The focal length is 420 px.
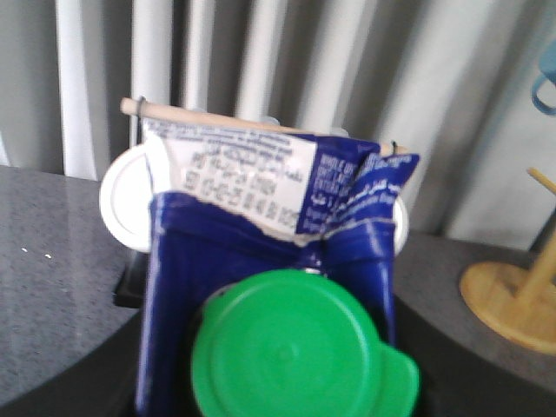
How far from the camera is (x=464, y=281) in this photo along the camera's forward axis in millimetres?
497

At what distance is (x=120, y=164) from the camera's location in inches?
12.64

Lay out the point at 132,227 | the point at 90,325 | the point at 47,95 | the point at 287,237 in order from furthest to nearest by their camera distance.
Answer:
the point at 47,95
the point at 90,325
the point at 132,227
the point at 287,237

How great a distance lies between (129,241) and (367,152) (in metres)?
0.26

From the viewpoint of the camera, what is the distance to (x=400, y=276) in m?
0.50

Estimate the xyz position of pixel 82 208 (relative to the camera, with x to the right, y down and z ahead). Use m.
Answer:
(-0.237, 0.023, 0.518)

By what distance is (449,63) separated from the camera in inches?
17.97

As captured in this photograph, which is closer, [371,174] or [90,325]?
[371,174]

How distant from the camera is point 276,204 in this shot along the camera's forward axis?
84 mm

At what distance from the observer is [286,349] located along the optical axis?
6.9 centimetres

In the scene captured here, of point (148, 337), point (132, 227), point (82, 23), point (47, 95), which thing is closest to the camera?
point (148, 337)

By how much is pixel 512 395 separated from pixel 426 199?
525mm

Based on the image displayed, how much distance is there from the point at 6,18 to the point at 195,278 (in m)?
0.53

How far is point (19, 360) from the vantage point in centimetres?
33.6

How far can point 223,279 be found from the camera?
0.264ft

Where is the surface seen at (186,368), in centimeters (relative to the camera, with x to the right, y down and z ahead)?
(-1.6, 3.1, 7.3)

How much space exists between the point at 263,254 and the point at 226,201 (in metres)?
0.01

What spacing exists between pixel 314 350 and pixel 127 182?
0.906ft

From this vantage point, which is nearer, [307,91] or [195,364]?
[195,364]

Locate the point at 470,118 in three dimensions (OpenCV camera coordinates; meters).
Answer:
(0.237, -0.088, 0.531)

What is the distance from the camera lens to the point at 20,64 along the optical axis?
503 millimetres

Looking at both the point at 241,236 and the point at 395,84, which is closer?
the point at 241,236

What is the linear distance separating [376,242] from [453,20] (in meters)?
0.43
